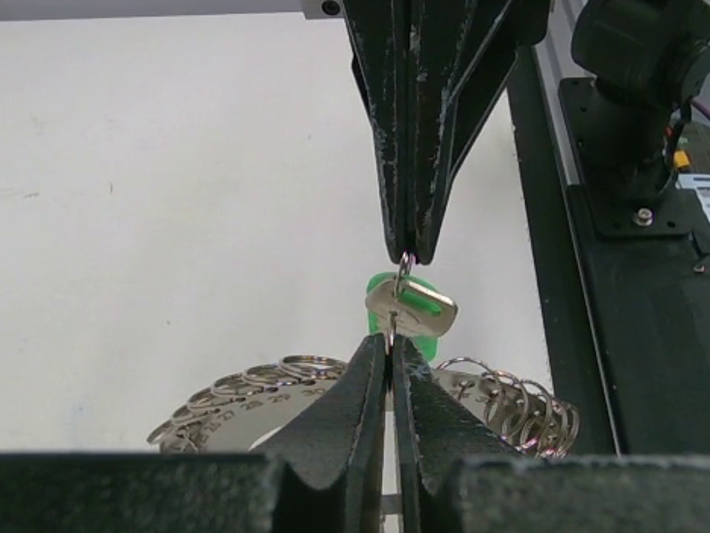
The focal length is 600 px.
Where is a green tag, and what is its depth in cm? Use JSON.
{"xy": [424, 305], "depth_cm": 15.8}
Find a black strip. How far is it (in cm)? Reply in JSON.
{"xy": [575, 369], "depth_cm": 39.1}
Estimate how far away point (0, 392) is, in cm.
38.4
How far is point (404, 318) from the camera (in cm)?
16.0
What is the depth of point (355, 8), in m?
0.136
